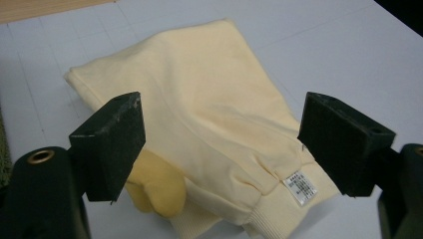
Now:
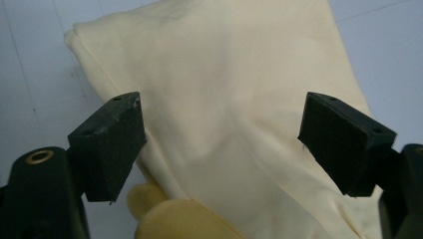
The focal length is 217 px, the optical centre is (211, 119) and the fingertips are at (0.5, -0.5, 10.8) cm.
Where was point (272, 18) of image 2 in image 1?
[203, 48]
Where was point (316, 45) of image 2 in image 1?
[238, 61]
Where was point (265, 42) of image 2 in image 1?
[200, 63]
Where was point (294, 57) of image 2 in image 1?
[223, 71]
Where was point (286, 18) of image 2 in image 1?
[213, 47]
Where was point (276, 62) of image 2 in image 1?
[210, 75]
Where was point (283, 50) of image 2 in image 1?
[214, 67]
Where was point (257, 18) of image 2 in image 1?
[192, 48]
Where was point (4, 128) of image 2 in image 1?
[21, 145]
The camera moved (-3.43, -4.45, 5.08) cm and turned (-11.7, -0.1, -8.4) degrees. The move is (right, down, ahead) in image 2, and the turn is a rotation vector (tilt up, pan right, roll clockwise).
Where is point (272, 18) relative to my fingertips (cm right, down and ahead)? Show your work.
Match in image 1: (203, 48)
Lens distortion: small
With the camera's turn undone = (203, 48) rotated by (11.7, 0.1, 8.4) degrees = (218, -6)
Disparity in x = 218 - 272 = -54 px
Pixels from centre = 218 - 211 = 7 px
Depth = (focal length * move right - pixels from centre * move ahead) / disparity = (217 * (-3.43) - 7 * 5.08) / (-54) = (-744.31 - 35.56) / (-54) = -779.87 / (-54) = 14.4 cm
Right of the camera = (x - centre x) * depth / focal length = (272 - 211) * 14.4 / 217 = 4.0 cm
Down from the camera = (y - centre y) * depth / focal length = (18 - 119) * 14.4 / 217 = -6.7 cm
Offset = (right, down, depth) - fingertips = (4.0, -6.7, 14.4) - (0.5, -0.5, 10.8) = (3.5, -6.2, 3.6) cm
Would the fingertips close on that exact spot? no
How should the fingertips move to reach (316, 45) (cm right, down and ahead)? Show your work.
Match in image 1: (238, 61)
Lens distortion: small
With the camera's turn undone = (238, 61) rotated by (11.7, 0.1, 8.4) degrees = (253, 15)
Disparity in x = 253 - 316 = -63 px
Pixels from centre = 253 - 211 = 42 px
Depth = (focal length * move right - pixels from centre * move ahead) / disparity = (217 * (-3.43) - 42 * 5.08) / (-63) = (-744.31 - 213.36) / (-63) = -957.67 / (-63) = 15.2 cm
Right of the camera = (x - centre x) * depth / focal length = (316 - 211) * 15.2 / 217 = 7.4 cm
Down from the camera = (y - centre y) * depth / focal length = (45 - 119) * 15.2 / 217 = -5.2 cm
Offset = (right, down, depth) - fingertips = (7.4, -5.2, 15.2) - (0.5, -0.5, 10.8) = (6.9, -4.7, 4.4) cm
Would the fingertips close on that exact spot? no
